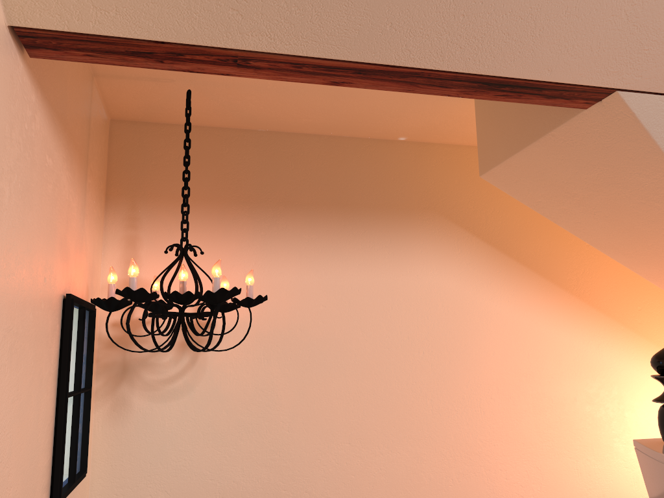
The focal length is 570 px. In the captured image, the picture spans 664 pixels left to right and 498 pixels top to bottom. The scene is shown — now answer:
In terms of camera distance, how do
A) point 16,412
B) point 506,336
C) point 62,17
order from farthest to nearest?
point 506,336, point 16,412, point 62,17

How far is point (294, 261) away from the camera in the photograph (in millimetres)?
2658

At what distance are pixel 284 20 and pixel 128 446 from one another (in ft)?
6.04

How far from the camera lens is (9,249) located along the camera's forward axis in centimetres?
128

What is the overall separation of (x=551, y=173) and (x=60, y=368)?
1.78 meters

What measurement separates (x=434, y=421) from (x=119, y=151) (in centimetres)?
190

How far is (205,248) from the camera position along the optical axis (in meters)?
2.58

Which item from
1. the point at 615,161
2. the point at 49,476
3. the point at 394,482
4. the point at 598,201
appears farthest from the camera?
the point at 394,482

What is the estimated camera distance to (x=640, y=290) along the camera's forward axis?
3.05 m

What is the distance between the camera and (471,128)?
9.06 feet

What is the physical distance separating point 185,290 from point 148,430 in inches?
28.2

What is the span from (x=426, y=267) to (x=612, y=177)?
3.43 ft

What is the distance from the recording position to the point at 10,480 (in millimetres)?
1339

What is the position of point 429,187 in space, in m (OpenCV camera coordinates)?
(0.49, -0.43, 2.89)

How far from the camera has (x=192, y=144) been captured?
2658 mm

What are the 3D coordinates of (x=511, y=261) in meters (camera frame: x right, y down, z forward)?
(0.91, -0.05, 2.91)

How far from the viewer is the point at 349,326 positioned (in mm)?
2667

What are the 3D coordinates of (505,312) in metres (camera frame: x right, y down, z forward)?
(0.86, 0.20, 2.86)

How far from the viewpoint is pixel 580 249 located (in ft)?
9.88

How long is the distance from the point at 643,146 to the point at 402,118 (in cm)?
116

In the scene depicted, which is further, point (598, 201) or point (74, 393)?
point (598, 201)

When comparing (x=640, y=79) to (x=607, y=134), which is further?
(x=607, y=134)

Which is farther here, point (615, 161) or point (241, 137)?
point (241, 137)
